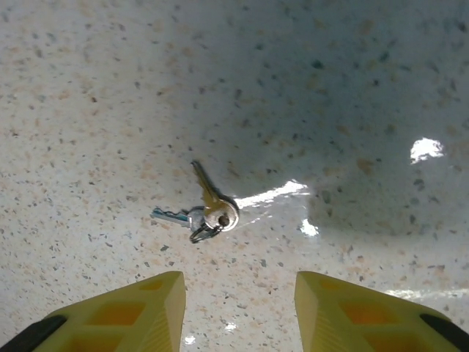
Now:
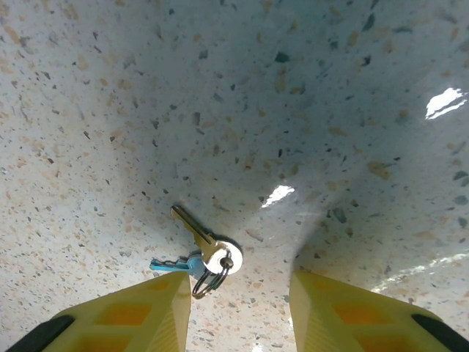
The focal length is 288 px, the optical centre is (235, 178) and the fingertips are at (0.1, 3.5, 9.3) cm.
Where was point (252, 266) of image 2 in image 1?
[243, 229]
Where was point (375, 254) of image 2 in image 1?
[344, 234]
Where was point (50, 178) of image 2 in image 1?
[87, 115]
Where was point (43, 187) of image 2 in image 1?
[76, 122]
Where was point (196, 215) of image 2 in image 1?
[209, 174]
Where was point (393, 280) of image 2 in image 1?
[352, 259]
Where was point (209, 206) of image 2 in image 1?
[223, 168]
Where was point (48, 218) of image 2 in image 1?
[68, 152]
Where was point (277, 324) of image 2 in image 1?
[248, 286]
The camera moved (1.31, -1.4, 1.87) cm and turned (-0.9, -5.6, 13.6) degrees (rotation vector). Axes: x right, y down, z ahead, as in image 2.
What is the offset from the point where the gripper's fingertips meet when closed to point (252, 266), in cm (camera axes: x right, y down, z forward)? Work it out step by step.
Same point in image 1: (243, 229)
Lens distortion: small
With the camera's turn undone = (243, 229) rotated by (0.9, 5.6, -13.6) degrees = (282, 218)
Parallax in y = 218 - 266 = -48 px
Pixels from centre = 218 - 178 = 40 px
Depth = (focal length * move down - pixels from centre * move ahead) / parallax = (288 * (-1.4) - 40 * 1.87) / (-48) = (-403.2 - 74.8) / (-48) = -478 / (-48) = 10.0 cm
Right of the camera = (x - centre x) * depth / focal length = (252 - 235) * 10.0 / 288 = 0.6 cm
Down from the camera = (y - centre y) * depth / focal length = (266 - 178) * 10.0 / 288 = 3.1 cm
Offset = (right, down, depth) - fingertips = (0.6, 3.1, 10.0) - (0.1, 3.5, 9.3) = (0.5, -0.4, 0.7) cm
Between the fingers? maybe
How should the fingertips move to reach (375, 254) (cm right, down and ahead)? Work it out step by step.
Same point in image 1: (344, 234)
Lens distortion: small
With the camera's turn undone = (344, 234) rotated by (0.9, 5.6, -13.6) degrees = (387, 200)
Parallax in y = 200 - 254 = -54 px
Pixels from centre = 200 - 178 = 22 px
Depth = (focal length * move down - pixels from centre * move ahead) / parallax = (288 * (-1.4) - 22 * 1.87) / (-54) = (-403.2 - 41.14) / (-54) = -444.34 / (-54) = 8.2 cm
Right of the camera = (x - centre x) * depth / focal length = (375 - 235) * 8.2 / 288 = 4.0 cm
Down from the camera = (y - centre y) * depth / focal length = (254 - 178) * 8.2 / 288 = 2.2 cm
Offset = (right, down, depth) - fingertips = (4.0, 2.2, 8.2) - (0.1, 3.5, 9.3) = (3.9, -1.3, -1.1) cm
Between the fingers? maybe
